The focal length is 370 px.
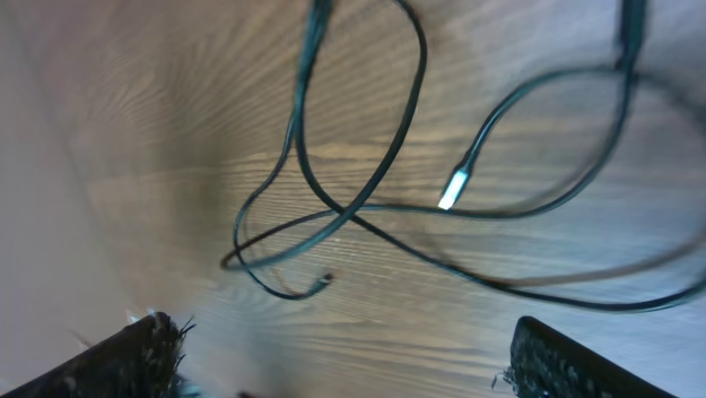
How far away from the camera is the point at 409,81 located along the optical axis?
0.778 ft

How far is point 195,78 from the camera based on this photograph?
0.38 meters

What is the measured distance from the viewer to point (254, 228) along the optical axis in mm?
399

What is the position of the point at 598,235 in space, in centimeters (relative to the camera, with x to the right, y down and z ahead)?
(13.2, 2.0, 19.7)

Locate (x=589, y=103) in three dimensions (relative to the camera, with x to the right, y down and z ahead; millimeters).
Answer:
(117, -47, 182)

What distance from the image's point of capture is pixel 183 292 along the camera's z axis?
577mm

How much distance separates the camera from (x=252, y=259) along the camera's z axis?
0.42m

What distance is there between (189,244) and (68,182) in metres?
0.43

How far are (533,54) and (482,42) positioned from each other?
28mm

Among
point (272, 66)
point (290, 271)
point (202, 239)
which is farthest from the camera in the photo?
point (202, 239)

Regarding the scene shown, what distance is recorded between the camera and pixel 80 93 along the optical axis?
1.946ft

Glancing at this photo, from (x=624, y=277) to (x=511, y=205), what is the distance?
0.223 ft

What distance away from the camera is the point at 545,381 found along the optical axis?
3.19 inches

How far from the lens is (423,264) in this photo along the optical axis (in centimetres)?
27.4

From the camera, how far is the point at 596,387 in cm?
6.5

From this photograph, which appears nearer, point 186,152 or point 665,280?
point 665,280

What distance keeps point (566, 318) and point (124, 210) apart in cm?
67.2

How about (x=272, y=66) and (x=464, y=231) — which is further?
(x=272, y=66)

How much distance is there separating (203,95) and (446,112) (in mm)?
269

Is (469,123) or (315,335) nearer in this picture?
(469,123)

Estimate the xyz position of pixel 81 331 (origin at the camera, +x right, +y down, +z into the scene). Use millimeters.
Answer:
(-554, 271, 735)

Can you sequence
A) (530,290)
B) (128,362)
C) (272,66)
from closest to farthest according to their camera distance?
1. (128,362)
2. (530,290)
3. (272,66)

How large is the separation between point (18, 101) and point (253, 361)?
68.2 centimetres
